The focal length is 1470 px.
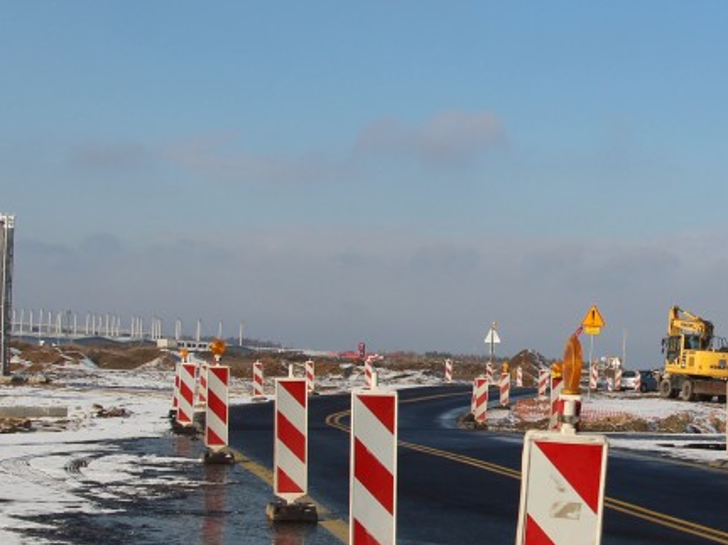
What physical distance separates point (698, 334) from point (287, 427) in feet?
147

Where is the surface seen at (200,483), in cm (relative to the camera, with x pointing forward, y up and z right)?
(1837, -256, -194)

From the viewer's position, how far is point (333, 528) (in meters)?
13.9

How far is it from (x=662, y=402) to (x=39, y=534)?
43.9 meters

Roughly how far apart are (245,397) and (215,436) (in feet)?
120

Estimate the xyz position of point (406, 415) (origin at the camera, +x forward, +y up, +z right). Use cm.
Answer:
(4366, -423, 125)

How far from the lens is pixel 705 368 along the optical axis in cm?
5554

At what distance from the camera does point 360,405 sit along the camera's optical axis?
1003cm

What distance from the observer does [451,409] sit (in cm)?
5111

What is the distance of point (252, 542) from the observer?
1275 cm

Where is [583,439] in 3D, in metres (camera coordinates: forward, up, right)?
(5.80, -0.67, 0.87)

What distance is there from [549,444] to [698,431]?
34357mm

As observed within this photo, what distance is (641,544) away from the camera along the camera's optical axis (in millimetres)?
12790

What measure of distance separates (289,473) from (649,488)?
621 centimetres

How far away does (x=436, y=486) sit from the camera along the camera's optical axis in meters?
18.6

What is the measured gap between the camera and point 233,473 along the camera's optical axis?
20.1 meters

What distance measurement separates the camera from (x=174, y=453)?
77.4 ft
